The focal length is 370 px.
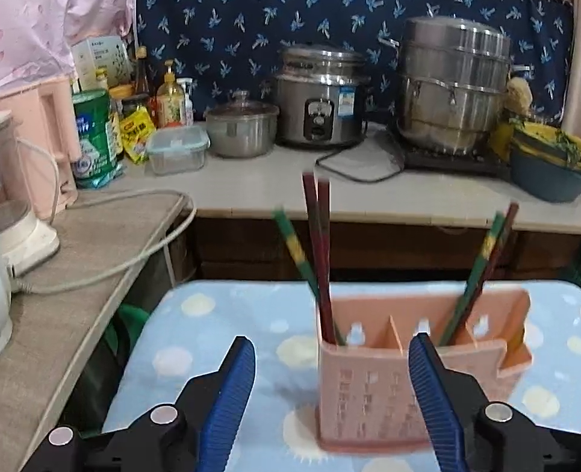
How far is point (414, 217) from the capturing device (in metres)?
0.65

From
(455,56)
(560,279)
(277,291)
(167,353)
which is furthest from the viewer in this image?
(560,279)

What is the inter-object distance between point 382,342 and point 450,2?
1.09 metres

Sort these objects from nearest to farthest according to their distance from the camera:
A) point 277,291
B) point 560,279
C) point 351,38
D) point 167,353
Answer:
point 167,353, point 277,291, point 560,279, point 351,38

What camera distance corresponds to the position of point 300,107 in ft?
2.84

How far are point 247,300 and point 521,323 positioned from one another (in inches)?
13.73

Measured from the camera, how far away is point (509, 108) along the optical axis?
2.804 feet

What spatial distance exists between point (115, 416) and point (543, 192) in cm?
91.5

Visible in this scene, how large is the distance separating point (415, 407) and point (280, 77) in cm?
81.9

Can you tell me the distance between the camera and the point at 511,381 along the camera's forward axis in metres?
0.26

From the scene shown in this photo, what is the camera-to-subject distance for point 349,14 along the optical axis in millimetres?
964

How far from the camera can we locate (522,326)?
10.95 inches

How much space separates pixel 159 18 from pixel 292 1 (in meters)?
0.44

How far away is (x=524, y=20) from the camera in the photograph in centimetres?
86.9

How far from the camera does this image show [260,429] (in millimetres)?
329

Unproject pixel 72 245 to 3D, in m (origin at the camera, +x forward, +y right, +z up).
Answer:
(0.506, -0.341, -0.013)

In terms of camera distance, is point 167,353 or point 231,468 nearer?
point 231,468

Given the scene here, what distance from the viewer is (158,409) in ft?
0.25

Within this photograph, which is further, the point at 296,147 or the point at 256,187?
the point at 296,147

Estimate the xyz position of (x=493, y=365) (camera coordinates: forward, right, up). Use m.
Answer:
(0.238, 0.152, -0.098)

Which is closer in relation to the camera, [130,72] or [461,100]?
[461,100]

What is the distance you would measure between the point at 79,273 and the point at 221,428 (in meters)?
0.46

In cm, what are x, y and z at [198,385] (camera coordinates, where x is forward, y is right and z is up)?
(9.1, -2.5, -4.0)
